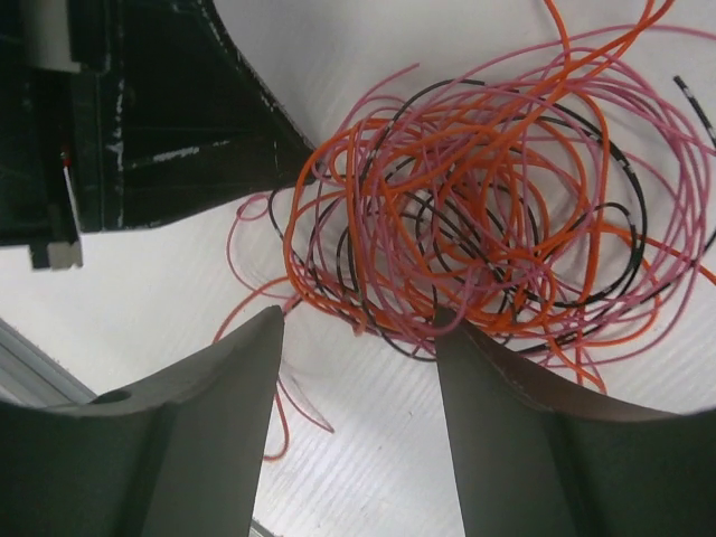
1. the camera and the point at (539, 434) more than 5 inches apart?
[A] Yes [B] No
B
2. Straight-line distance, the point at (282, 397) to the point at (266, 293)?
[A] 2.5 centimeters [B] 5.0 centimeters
B
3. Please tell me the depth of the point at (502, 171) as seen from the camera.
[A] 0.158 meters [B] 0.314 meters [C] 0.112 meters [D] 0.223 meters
A
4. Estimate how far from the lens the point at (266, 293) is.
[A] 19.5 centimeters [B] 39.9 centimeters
A
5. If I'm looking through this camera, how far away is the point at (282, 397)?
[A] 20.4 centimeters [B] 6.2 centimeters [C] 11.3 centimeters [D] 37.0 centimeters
A
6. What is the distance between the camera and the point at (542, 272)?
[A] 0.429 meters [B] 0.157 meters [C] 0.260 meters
B
